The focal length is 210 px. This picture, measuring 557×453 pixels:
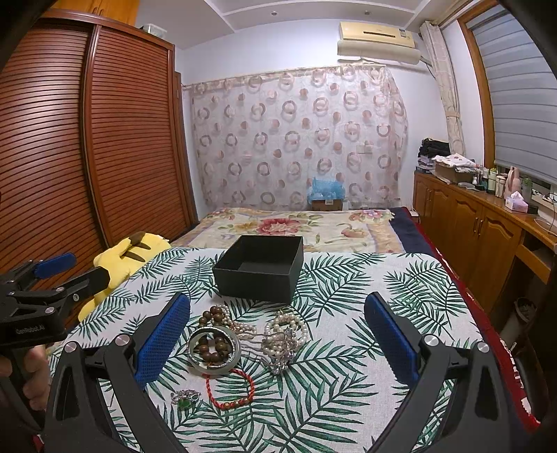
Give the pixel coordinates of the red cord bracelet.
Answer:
(230, 390)

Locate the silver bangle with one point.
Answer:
(214, 348)

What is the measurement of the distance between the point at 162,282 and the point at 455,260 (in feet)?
5.806

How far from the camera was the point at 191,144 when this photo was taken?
2.162 m

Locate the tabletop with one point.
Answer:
[401, 311]

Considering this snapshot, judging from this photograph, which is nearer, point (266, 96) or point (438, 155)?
point (438, 155)

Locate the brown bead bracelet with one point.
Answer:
(212, 315)

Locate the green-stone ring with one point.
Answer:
(186, 397)

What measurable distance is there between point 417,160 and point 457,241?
3.540 feet

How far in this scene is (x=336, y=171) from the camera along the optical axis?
6.842 feet

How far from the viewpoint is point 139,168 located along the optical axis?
3.151ft

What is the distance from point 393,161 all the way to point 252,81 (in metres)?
1.675

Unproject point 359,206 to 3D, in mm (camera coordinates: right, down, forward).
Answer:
(863, -297, 2144)

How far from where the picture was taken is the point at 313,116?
1894 millimetres

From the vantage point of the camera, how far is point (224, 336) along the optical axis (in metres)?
0.248

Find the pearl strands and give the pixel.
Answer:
[285, 331]

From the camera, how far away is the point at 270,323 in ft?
0.913

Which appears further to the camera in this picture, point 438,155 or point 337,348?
point 438,155

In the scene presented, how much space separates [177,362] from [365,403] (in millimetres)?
232

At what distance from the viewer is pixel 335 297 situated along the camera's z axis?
0.324 meters

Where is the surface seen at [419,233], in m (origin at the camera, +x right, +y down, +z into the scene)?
(0.830, -0.010, 1.056)

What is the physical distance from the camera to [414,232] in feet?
3.528
